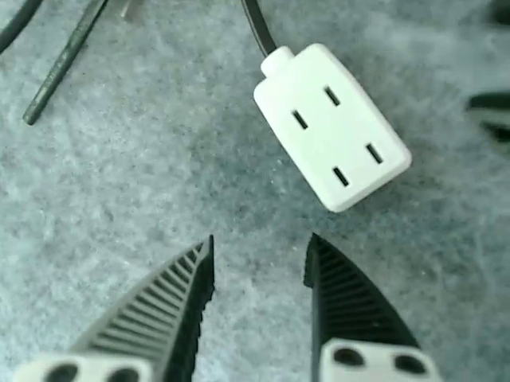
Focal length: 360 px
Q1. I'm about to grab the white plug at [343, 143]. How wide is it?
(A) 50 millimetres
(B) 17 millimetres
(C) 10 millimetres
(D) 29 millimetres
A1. (D) 29 millimetres

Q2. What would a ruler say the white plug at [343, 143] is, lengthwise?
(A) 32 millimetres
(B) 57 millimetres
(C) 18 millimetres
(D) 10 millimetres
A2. (B) 57 millimetres

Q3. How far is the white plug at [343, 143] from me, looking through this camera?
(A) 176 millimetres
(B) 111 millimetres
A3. (B) 111 millimetres

